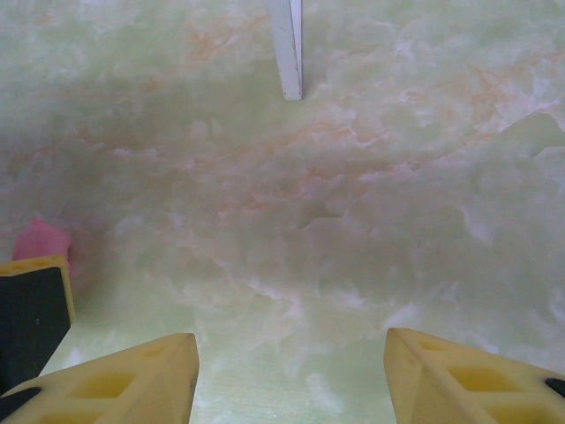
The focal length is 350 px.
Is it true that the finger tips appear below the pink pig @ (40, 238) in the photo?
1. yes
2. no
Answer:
1.
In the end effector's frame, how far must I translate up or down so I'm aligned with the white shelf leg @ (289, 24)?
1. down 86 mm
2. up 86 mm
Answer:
2.
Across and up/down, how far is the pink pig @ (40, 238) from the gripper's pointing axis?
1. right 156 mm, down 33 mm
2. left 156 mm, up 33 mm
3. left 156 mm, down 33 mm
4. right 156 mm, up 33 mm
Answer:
3.
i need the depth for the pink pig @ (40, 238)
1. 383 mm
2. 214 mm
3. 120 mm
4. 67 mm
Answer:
2.
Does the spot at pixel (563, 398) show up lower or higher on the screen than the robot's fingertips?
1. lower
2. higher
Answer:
1.
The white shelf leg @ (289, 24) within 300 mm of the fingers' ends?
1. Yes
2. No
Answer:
1.
